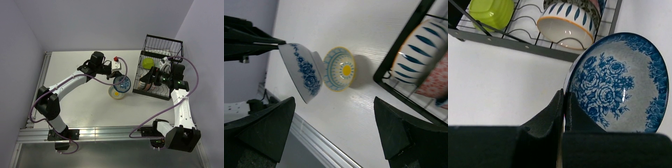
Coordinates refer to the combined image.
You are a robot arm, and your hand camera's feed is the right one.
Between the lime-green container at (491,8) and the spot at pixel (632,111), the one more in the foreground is the spot at pixel (632,111).
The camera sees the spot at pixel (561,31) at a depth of 38.0 cm.
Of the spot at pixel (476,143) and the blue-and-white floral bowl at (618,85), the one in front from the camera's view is the spot at pixel (476,143).
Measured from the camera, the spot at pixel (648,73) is 18.5 cm away.
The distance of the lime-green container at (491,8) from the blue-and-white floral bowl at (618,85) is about 35.0 cm.
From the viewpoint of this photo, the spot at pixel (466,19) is 49.4 cm away.
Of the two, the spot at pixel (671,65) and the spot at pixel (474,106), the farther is the spot at pixel (474,106).
